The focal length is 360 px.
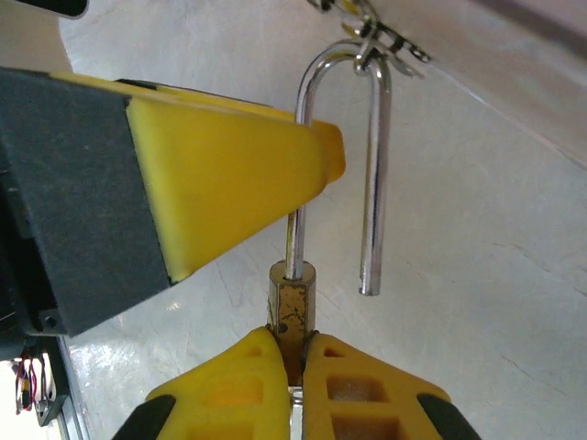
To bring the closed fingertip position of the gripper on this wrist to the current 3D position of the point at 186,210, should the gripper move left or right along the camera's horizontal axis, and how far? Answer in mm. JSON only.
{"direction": "left", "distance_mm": 20}

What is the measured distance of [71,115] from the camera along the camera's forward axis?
0.209 ft

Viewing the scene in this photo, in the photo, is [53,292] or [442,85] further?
[442,85]

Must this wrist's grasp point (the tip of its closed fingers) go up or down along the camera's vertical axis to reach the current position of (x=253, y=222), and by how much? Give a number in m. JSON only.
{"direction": "up", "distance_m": 0.035}

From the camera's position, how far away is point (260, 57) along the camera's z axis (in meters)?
0.172

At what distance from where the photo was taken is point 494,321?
10.6 cm

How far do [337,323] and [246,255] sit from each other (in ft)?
0.188

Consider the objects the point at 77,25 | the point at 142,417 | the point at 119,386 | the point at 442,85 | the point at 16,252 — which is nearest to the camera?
the point at 142,417

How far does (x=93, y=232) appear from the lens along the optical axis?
0.227 feet

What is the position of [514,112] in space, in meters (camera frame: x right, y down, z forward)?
(0.065, -0.032, 0.103)

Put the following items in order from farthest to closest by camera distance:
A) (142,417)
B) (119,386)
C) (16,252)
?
(119,386) → (16,252) → (142,417)

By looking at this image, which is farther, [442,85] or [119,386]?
[119,386]

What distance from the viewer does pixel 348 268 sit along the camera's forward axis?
138 mm

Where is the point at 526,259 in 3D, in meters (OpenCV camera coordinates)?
(0.067, 0.011, 0.101)

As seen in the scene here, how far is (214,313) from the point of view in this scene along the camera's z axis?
0.628ft

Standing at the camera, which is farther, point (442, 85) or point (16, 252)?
point (442, 85)

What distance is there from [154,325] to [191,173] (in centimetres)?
19.5

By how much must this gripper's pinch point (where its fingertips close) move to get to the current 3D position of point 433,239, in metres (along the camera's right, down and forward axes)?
(0.046, -0.029, 0.025)

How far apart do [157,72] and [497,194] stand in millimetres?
215

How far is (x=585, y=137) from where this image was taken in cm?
9.3

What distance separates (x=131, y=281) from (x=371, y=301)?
0.289 feet

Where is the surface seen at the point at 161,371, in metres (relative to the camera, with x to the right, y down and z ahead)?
(-0.080, 0.094, 0.224)

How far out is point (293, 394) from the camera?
0.082m

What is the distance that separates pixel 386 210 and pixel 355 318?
0.043 m

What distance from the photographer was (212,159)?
0.066 m

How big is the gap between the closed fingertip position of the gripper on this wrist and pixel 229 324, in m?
0.097

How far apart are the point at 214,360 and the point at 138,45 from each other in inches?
9.85
